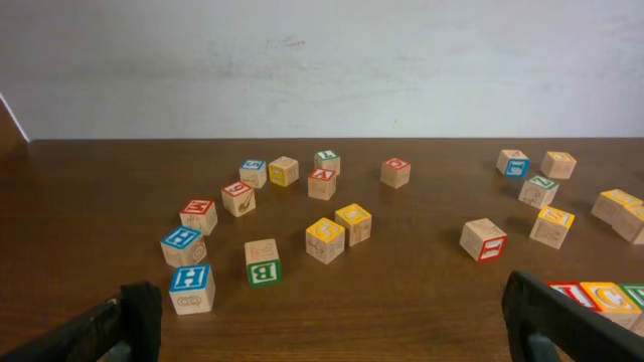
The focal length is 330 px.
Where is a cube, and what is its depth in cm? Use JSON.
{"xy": [193, 282], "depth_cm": 27.9}
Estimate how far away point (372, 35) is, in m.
0.533
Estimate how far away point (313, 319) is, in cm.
28.2
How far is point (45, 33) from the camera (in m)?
0.529
